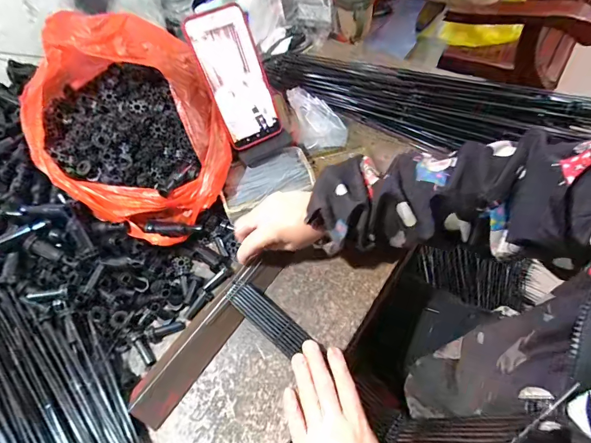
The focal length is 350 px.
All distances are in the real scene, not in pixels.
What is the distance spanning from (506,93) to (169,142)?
516 mm

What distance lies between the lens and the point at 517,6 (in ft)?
3.769

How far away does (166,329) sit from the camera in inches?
15.43

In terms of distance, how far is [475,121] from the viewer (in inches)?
20.58

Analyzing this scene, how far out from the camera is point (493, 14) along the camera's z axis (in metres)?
1.166

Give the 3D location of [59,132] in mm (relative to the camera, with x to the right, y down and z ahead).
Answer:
(-297, -112, 438)

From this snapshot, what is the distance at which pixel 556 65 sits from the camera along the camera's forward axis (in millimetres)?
1301

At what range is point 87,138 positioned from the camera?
16.68 inches

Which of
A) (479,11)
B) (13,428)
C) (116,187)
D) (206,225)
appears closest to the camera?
(13,428)

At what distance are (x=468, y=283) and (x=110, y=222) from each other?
52.5cm

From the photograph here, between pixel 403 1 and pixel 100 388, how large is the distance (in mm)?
1012

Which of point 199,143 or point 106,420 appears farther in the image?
point 199,143

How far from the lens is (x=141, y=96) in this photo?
1.569 ft

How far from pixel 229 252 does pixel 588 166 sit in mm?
372

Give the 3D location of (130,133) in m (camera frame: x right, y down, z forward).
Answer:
(-0.208, -0.111, 0.438)

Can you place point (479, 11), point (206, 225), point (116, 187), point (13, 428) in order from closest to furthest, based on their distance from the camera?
point (13, 428) < point (116, 187) < point (206, 225) < point (479, 11)

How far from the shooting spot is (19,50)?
565 mm

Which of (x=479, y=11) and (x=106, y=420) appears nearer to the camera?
(x=106, y=420)

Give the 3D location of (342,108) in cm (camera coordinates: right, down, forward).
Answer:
(7.9, -18.8, 57.8)

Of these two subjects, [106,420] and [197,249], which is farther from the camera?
[197,249]

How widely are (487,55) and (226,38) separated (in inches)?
52.83

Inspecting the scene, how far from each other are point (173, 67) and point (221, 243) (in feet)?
0.755

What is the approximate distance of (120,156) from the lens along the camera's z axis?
43.1 cm
